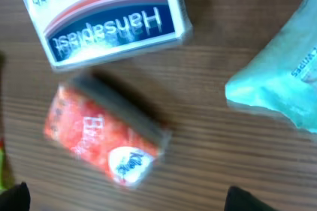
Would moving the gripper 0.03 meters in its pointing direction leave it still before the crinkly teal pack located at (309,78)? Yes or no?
no
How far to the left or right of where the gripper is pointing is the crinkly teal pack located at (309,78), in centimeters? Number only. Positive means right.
6.9
